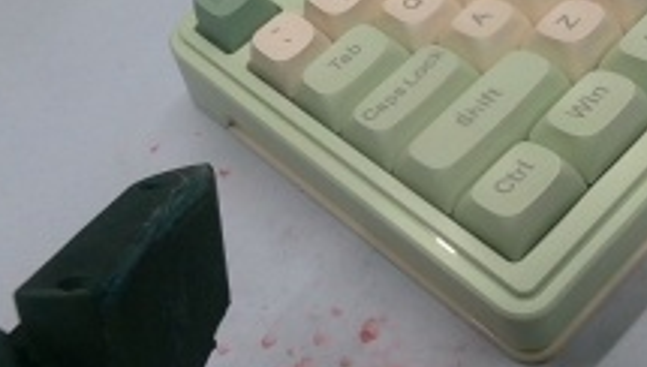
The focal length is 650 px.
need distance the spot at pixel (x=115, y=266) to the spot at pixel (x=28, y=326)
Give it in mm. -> 11 millimetres
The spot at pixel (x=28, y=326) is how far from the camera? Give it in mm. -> 76 millimetres
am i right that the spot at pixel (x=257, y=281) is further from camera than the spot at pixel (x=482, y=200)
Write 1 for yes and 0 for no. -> 1
